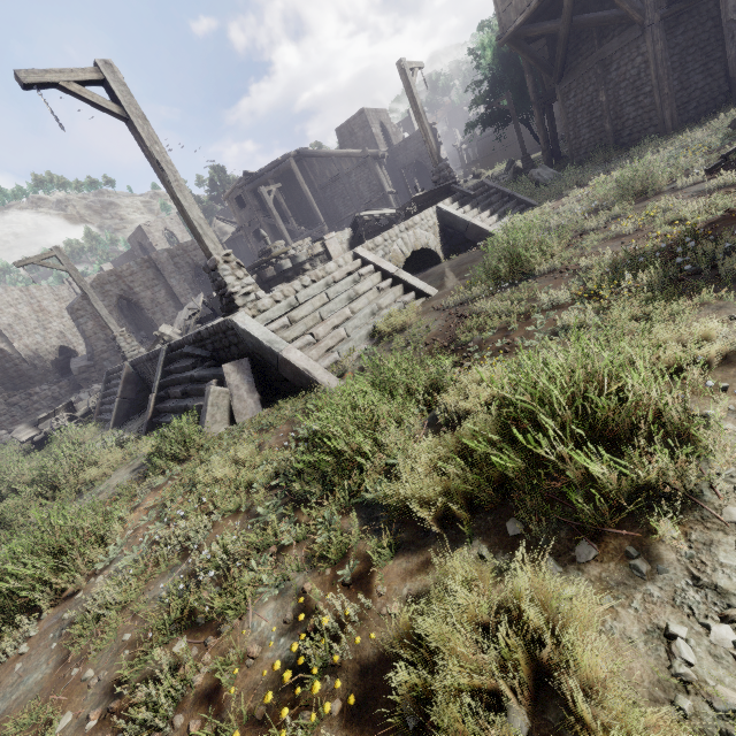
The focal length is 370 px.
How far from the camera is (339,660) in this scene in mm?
1953

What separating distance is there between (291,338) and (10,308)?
48186mm

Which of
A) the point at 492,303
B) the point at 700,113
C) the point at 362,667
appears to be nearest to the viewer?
the point at 362,667

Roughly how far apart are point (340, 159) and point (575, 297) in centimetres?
2911

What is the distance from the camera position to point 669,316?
3.25 m

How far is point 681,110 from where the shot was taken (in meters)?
13.7

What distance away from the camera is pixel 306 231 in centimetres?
2972

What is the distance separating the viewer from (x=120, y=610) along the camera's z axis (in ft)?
9.99

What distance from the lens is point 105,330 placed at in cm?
2728

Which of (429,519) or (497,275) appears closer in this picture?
(429,519)

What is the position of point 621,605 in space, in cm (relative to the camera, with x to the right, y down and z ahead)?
(112, 105, 162)

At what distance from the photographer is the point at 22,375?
31.3 meters

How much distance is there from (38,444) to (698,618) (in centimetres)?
2108

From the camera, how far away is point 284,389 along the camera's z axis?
6.87 metres

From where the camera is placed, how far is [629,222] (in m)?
6.04

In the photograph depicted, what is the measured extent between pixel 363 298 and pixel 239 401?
3.36 m

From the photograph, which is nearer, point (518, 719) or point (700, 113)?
point (518, 719)

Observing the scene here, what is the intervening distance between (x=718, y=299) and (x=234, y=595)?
470 centimetres

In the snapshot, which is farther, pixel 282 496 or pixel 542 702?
pixel 282 496

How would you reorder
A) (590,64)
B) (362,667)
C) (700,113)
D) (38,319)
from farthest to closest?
1. (38,319)
2. (590,64)
3. (700,113)
4. (362,667)

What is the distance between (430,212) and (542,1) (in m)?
10.6

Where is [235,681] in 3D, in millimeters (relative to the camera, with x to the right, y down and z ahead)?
(-770, 1816, 2133)

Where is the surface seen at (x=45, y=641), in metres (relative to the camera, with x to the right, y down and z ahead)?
(-2.91, 2.46, 3.32)
